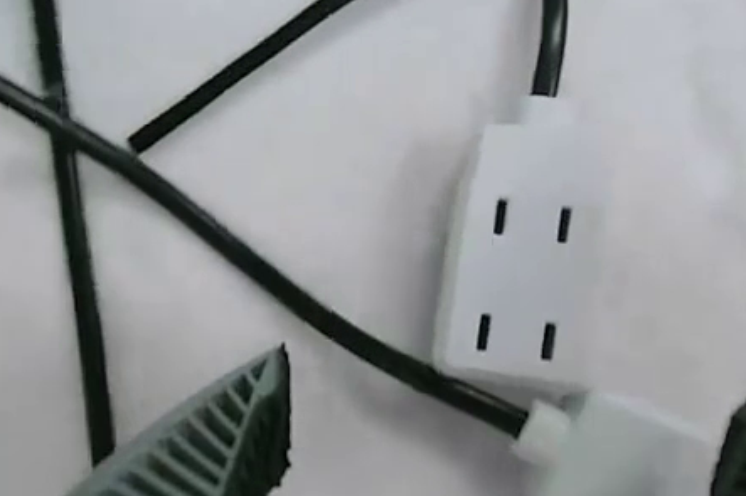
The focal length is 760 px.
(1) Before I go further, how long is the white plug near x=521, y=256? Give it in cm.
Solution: About 5.3 centimetres
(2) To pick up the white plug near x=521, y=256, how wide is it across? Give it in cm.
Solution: About 2.6 centimetres
